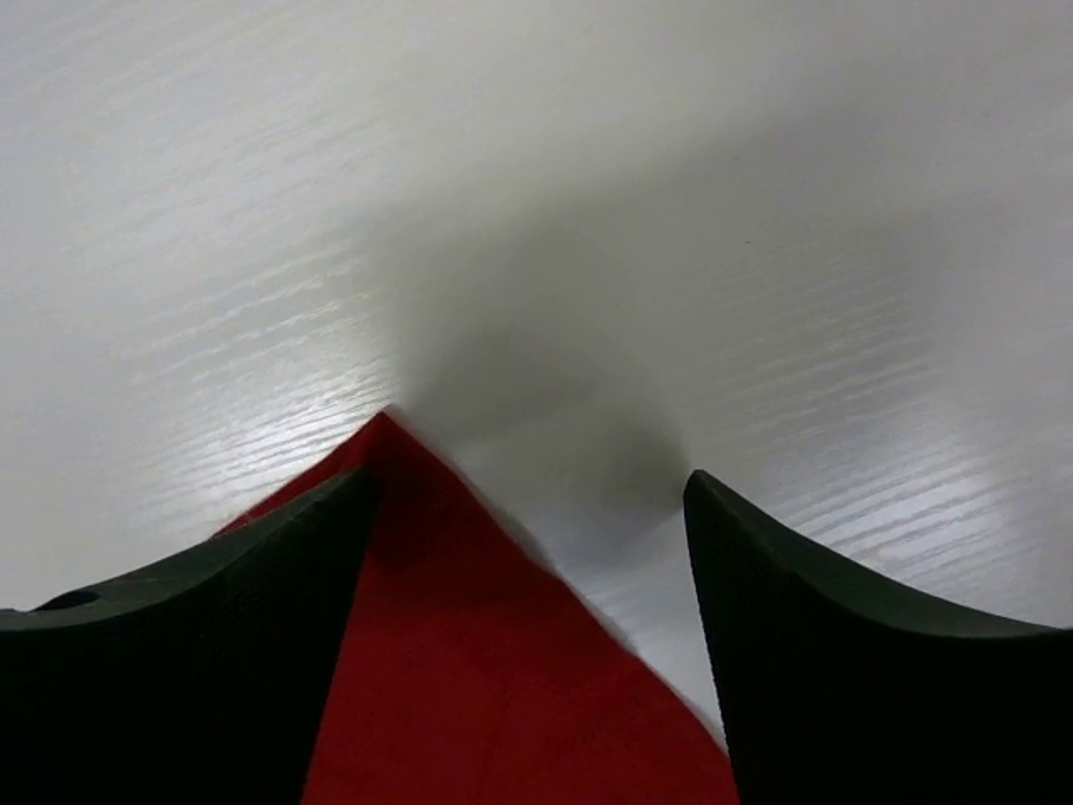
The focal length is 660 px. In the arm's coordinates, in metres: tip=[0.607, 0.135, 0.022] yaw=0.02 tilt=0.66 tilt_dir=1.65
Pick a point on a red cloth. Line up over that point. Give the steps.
Red cloth: pixel (482, 688)
Going straight down, the gripper lands at: (526, 480)
Gap right in the image ~ -0.012 m
Gap up in the image ~ -0.055 m
Image right, in the arm's axes = (cos(yaw), sin(yaw)) = (cos(0.02), sin(0.02)) = (1.000, 0.020)
Image up, in the arm's axes = (-sin(yaw), cos(yaw)) = (-0.020, 1.000)
Move = gap right * image right + gap up * image up = -0.012 * (1.000, 0.020) + (-0.055) * (-0.020, 1.000) = (-0.011, -0.055) m
Goal = tip + move = (0.607, 0.135) + (-0.011, -0.055) = (0.596, 0.080) m
Distance to move = sqrt((-0.011)**2 + (-0.055)**2) = 0.056 m
Already lined up (within 0.02 m)? 0.056 >= 0.02, so no
